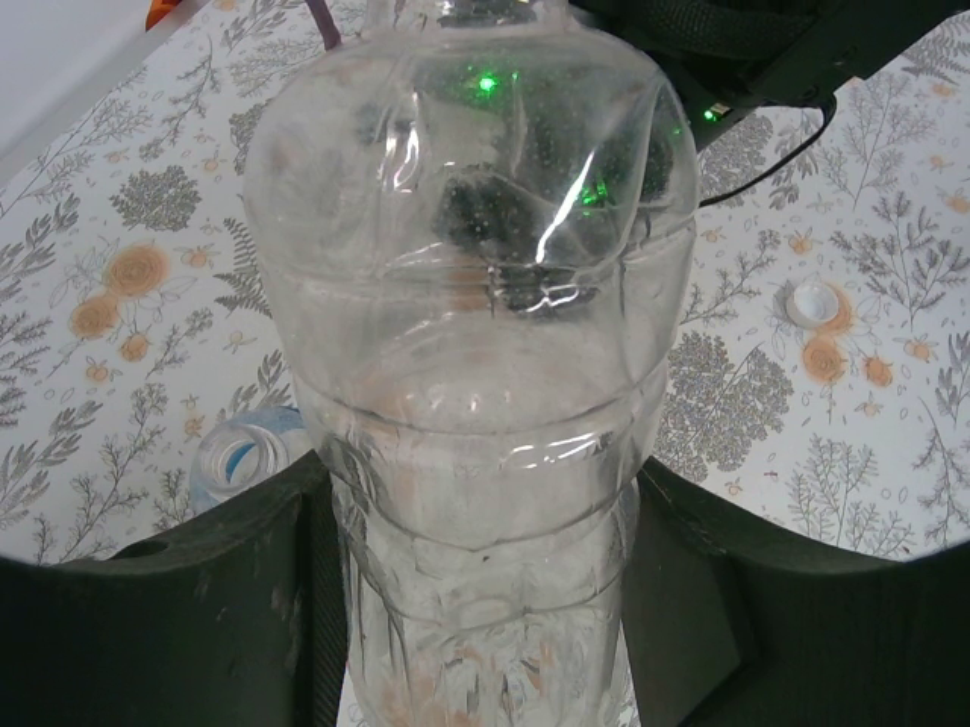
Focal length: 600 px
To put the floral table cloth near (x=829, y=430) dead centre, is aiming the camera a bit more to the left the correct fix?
no

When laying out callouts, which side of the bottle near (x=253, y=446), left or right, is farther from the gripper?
left

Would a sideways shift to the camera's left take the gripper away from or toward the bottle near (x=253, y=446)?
toward

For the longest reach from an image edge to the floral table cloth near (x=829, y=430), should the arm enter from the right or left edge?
left

